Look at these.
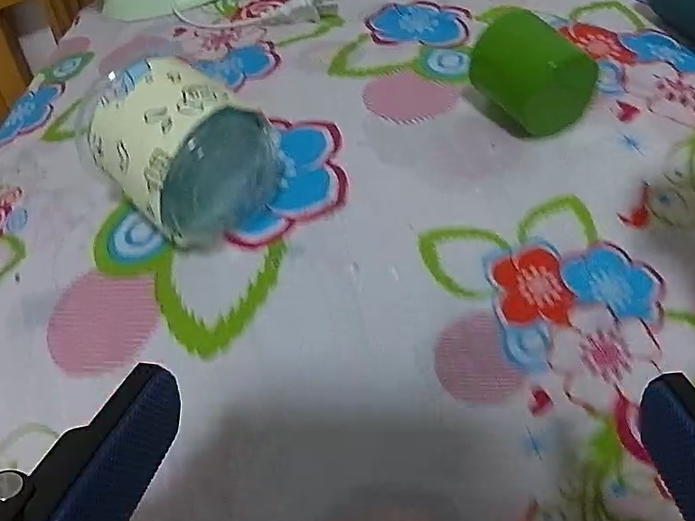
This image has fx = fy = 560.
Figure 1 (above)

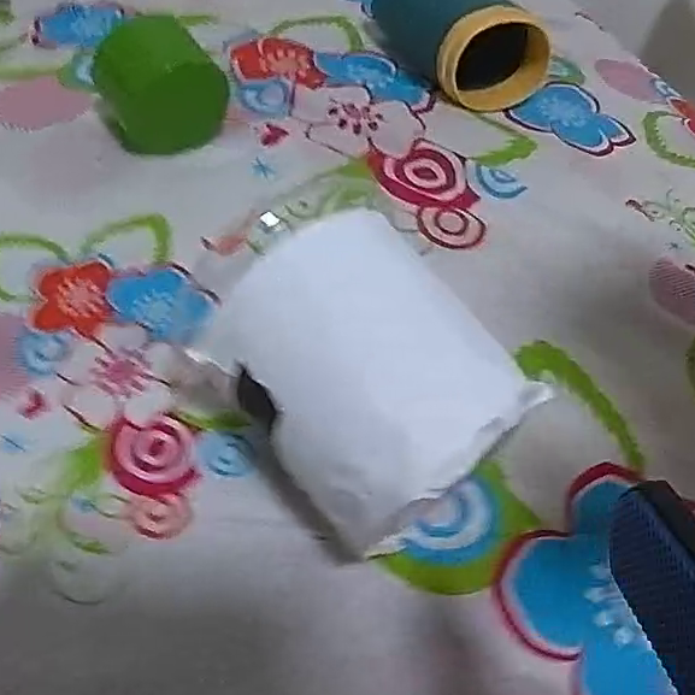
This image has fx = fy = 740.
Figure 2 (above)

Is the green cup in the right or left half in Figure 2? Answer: left
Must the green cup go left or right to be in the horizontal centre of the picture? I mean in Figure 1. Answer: left
